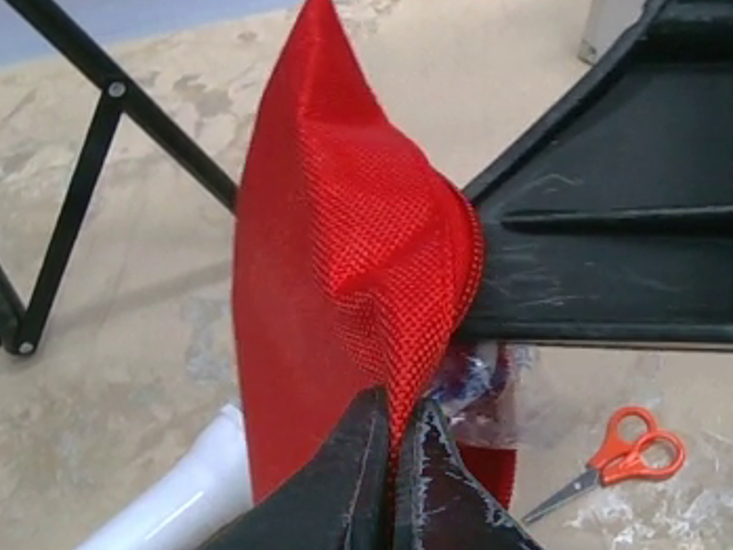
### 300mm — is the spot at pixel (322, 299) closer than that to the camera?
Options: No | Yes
Yes

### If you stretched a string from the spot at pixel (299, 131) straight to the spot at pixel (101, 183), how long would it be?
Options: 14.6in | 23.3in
14.6in

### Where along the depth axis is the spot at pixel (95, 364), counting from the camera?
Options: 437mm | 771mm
437mm

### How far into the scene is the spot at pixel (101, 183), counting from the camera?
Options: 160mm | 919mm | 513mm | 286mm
513mm

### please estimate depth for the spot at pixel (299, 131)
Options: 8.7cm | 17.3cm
17.3cm

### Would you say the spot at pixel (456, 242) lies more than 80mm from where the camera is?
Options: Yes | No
Yes

